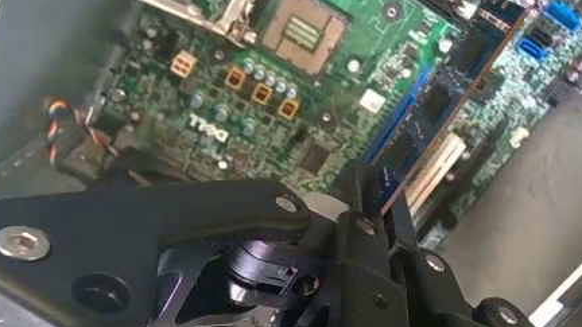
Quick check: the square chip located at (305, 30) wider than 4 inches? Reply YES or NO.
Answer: NO
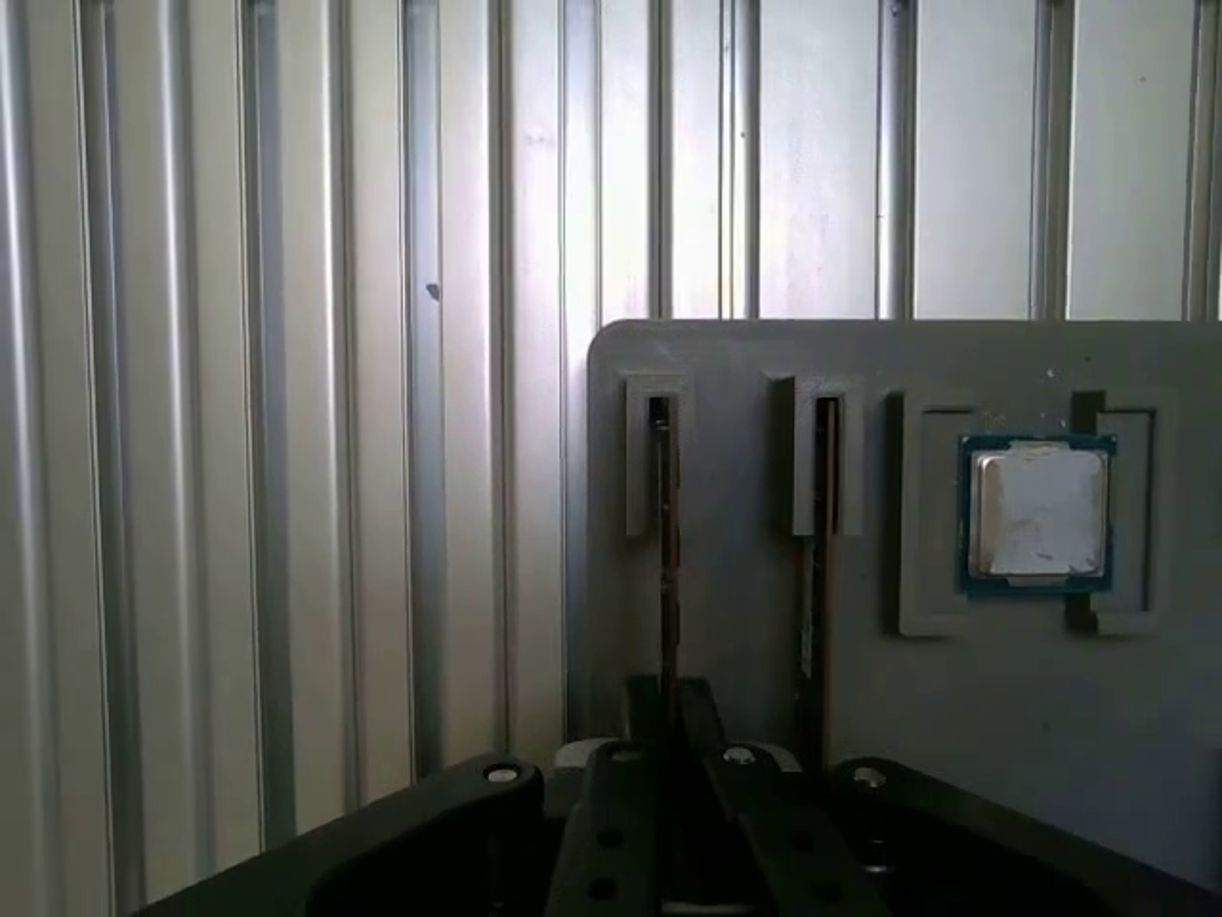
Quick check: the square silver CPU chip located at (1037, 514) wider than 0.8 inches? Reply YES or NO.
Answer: YES
